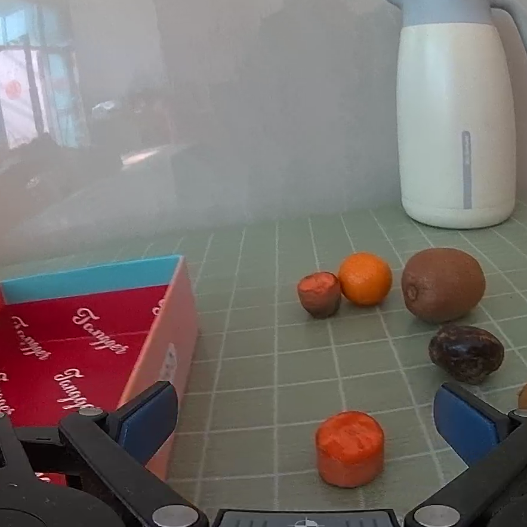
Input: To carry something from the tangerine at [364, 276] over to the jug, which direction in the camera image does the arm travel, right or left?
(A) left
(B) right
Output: (B) right
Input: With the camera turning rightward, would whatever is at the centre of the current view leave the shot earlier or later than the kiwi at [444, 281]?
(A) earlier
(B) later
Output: (A) earlier
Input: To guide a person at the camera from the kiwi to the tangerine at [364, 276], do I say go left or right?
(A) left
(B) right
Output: (A) left
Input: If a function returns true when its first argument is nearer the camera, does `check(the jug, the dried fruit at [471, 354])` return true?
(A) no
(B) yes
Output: (A) no
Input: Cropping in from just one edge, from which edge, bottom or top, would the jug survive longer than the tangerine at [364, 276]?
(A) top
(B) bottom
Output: (B) bottom
